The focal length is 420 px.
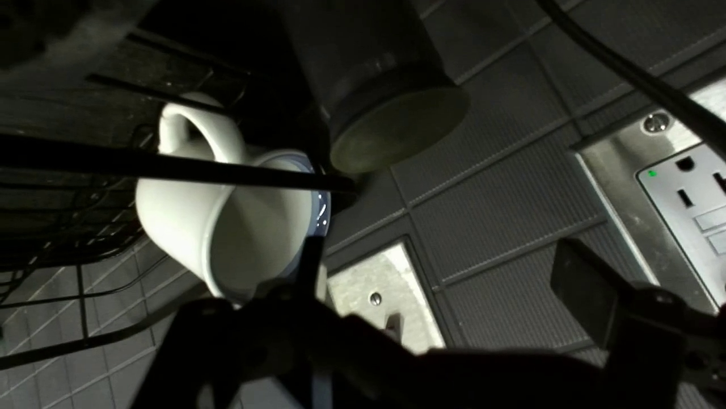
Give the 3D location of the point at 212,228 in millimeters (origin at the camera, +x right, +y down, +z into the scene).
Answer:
(-71, 11, 197)

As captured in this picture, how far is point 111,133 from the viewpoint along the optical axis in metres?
0.254

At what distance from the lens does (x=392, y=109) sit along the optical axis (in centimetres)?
14.8

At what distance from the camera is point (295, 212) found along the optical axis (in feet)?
0.870

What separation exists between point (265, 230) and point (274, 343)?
0.155 m

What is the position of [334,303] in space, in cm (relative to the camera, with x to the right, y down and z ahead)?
(-1.9, 6.3, 26.9)

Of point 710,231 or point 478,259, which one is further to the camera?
point 478,259

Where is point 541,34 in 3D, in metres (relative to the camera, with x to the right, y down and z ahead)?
(0.087, -0.083, 0.203)

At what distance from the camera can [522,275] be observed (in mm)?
207

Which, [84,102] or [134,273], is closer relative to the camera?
[84,102]

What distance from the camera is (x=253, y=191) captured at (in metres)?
0.254

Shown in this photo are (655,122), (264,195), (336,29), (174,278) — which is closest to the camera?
(336,29)

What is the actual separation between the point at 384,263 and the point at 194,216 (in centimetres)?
10.9

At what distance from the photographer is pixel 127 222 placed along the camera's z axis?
1.174 ft

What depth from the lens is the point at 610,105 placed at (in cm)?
18.8

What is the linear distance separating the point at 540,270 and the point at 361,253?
0.105m

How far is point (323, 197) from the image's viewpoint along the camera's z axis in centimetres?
26.0

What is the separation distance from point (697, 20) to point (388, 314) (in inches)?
7.91

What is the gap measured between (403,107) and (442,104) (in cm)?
1.8

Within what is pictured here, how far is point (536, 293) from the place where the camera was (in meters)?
0.203

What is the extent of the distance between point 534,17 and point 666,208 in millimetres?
108

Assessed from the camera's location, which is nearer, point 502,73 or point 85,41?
point 85,41

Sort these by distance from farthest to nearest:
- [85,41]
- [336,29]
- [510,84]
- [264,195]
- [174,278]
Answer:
1. [174,278]
2. [264,195]
3. [510,84]
4. [336,29]
5. [85,41]
